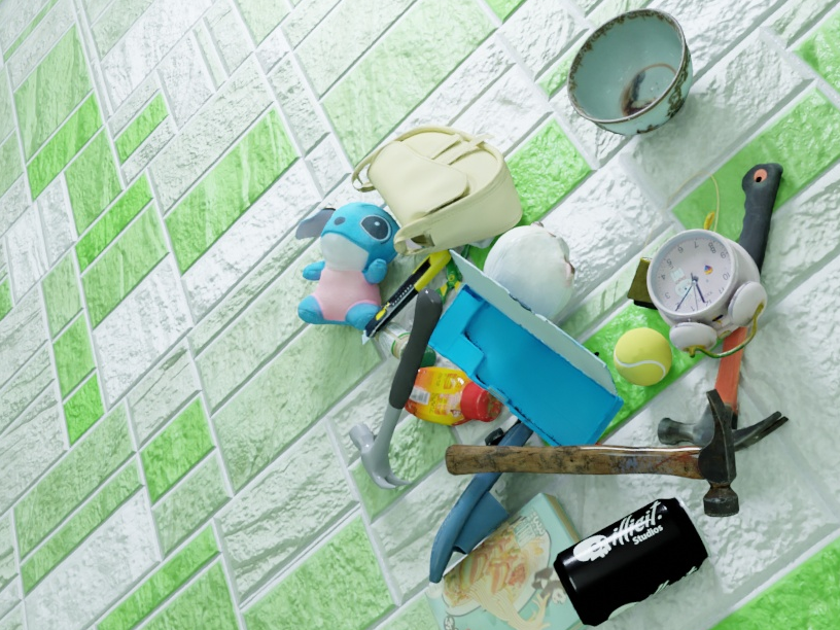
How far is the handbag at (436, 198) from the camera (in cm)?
128.5
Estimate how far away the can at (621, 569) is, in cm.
95.9
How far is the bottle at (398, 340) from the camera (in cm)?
128.7
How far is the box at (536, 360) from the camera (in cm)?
105.6
